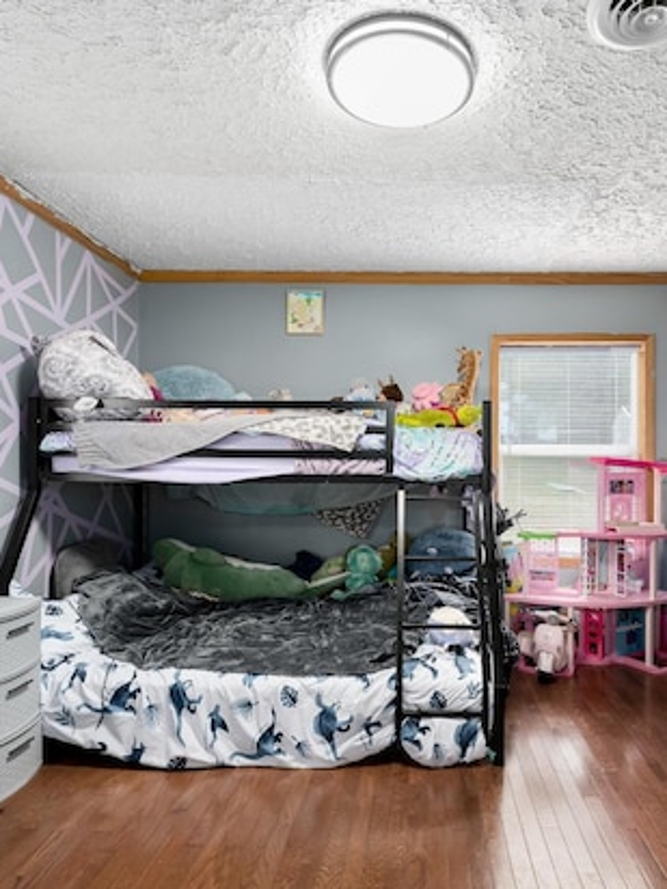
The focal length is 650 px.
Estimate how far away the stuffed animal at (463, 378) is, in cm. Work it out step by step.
Edge pixels: (470, 347), (451, 409)
True size ≈ 40.3 cm
Size in pixels = √((470 - 451)² + (409 - 347)²) = 65 px
Depth = focal length · true size / size in pixels = 650 · 40.3 / 65 = 403.0 cm
